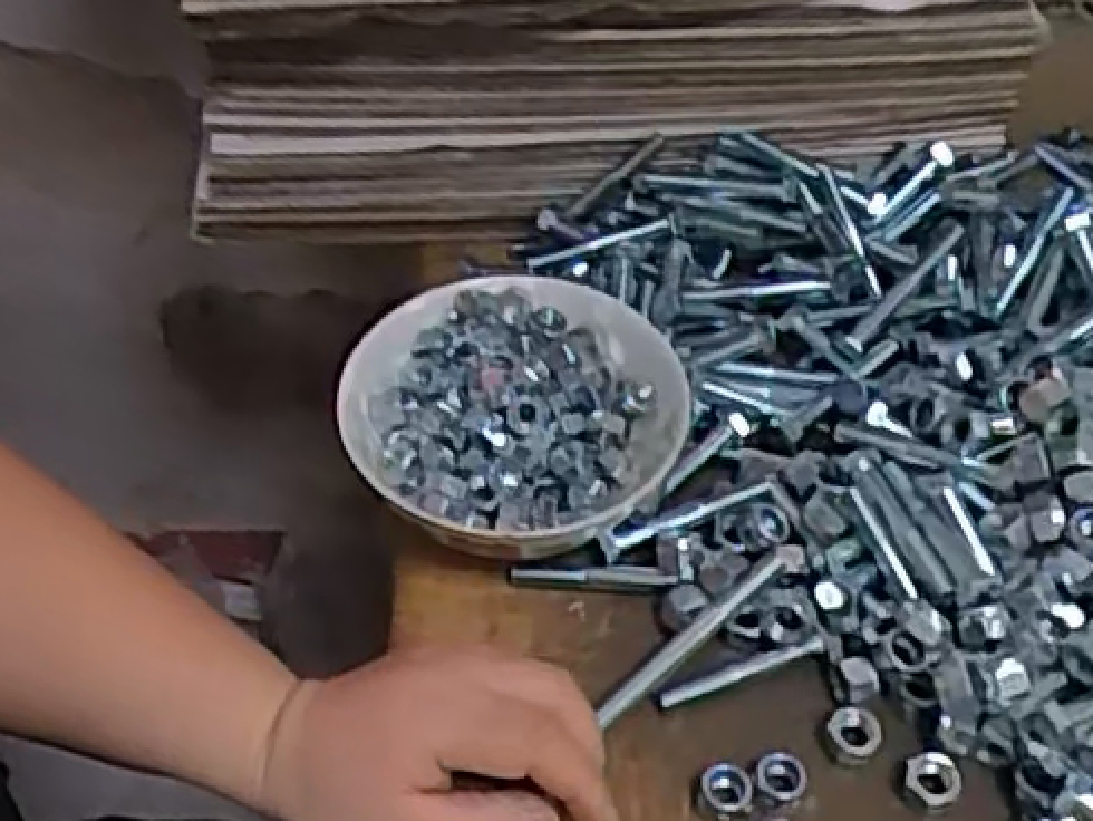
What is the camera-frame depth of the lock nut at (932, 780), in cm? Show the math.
Opposite edges: (902, 780), (962, 780)
Actual size across the view ≈ 2.0 cm
Size in pixels = 962 - 902 = 60 px
Focal length ≈ 1320 px
Distance from the camera = focal length * actual size / size in pixels = 1320 * 2.0 / 60 = 44.0 cm
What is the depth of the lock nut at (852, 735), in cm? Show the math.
Opposite edges: (822, 735), (883, 735)
Actual size across the view ≈ 2.1 cm
Size in pixels = 883 - 822 = 61 px
Distance from the camera = focal length * actual size / size in pixels = 1320 * 2.1 / 61 = 45.4 cm
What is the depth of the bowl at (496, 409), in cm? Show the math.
Opposite edges: (334, 412), (693, 412)
Actual size across the view ≈ 14.0 cm
Size in pixels = 693 - 334 = 359 px
Distance from the camera = focal length * actual size / size in pixels = 1320 * 14.0 / 359 = 51.5 cm
